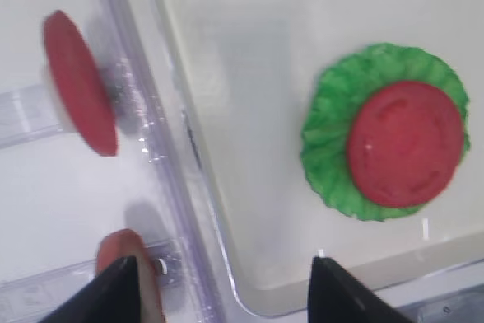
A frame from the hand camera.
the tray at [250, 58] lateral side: Right.
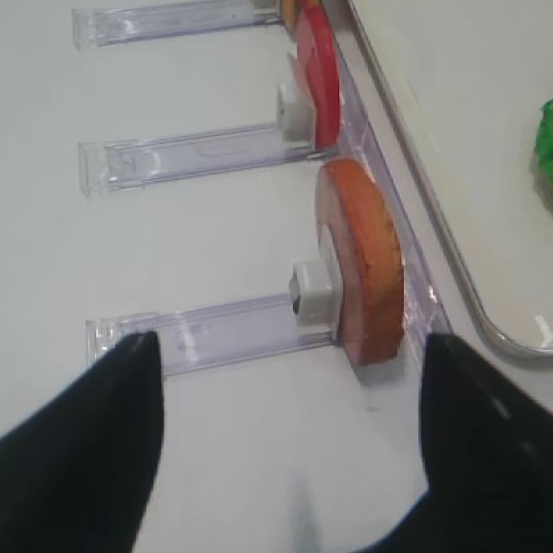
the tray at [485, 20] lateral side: Right.
